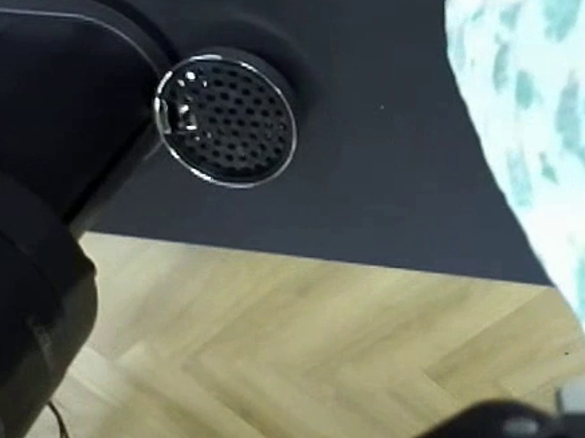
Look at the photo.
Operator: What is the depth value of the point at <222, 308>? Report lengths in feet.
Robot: 5.8 feet
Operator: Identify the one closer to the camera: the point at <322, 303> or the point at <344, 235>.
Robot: the point at <344, 235>
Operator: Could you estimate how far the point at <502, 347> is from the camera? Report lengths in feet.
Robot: 5.5 feet
